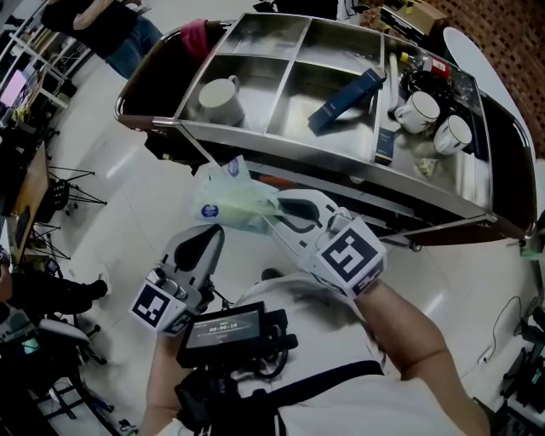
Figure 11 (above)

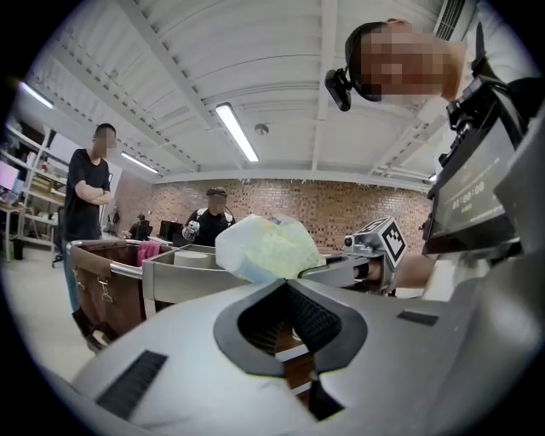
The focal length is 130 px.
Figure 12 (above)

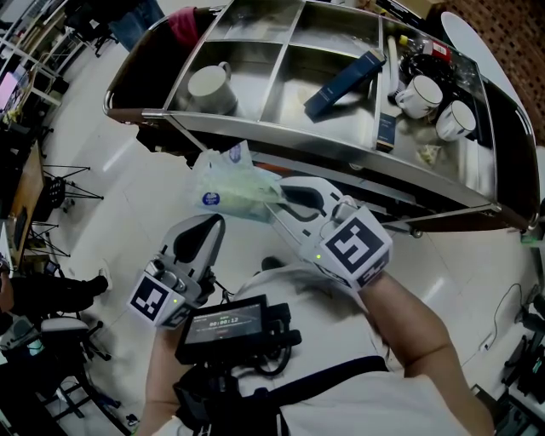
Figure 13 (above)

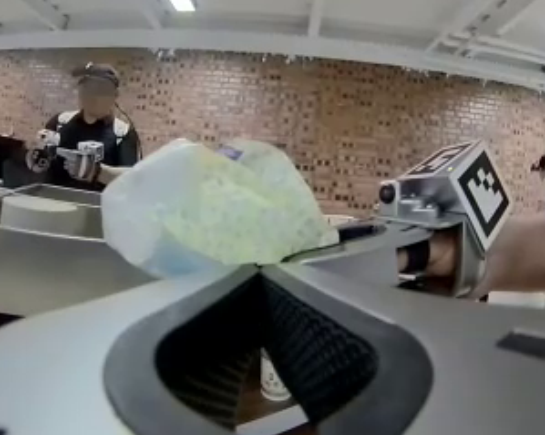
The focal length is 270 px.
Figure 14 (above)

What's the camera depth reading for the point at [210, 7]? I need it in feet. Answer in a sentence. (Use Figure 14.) That's 5.9 ft.
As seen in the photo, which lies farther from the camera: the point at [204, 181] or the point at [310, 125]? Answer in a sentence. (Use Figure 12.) The point at [204, 181] is the more distant one.
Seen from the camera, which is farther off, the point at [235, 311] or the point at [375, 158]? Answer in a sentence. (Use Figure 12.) It would be the point at [375, 158].
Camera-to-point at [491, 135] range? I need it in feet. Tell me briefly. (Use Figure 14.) About 7.6 ft from the camera.
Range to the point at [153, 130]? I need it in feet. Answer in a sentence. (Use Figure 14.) It's 6.7 ft away.
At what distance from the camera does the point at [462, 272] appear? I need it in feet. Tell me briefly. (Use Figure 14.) 0.6 ft.
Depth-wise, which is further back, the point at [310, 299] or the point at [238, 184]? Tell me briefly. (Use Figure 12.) The point at [238, 184], by depth.
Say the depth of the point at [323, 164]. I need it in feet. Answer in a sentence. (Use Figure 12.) It's 7.3 ft away.
